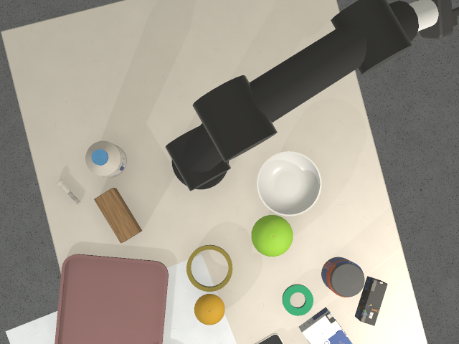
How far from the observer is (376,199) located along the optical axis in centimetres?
165.7

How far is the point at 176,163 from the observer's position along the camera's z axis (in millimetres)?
1494

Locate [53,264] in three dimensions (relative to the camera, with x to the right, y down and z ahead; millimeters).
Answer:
(-511, 269, 2356)

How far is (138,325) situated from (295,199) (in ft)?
1.339

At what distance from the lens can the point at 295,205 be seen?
1.642 meters

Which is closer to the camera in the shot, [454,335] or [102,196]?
[102,196]

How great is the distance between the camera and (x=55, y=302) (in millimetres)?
2352

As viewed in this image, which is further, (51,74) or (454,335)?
(454,335)

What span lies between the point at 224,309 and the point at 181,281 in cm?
10.7

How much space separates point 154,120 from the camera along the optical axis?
5.453 ft

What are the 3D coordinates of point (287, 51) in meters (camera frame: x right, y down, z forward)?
(0.119, -0.247, 1.668)

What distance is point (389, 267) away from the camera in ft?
5.419

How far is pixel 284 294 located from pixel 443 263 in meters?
0.889

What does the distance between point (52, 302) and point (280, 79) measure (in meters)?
1.422

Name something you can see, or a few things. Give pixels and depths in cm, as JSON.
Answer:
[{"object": "bowl", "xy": [289, 183], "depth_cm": 165.4}, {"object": "jar", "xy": [343, 276], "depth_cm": 151.5}]

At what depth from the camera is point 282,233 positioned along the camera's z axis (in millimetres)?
1580

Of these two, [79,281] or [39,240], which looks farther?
[39,240]

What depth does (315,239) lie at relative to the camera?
65.10 inches
